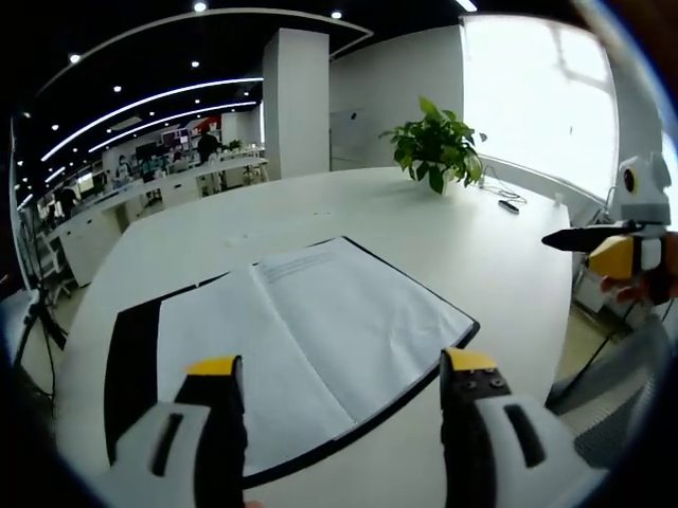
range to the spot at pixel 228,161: 8.1 feet.
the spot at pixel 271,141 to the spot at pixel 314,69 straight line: 3.8 feet.
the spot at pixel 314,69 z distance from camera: 7.1 feet.
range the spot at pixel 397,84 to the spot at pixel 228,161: 8.1 feet.
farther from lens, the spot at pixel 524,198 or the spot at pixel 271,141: The spot at pixel 271,141.
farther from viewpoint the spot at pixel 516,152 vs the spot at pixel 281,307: The spot at pixel 516,152.
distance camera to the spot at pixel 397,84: 7.4 feet.
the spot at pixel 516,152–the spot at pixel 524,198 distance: 3.6 feet.
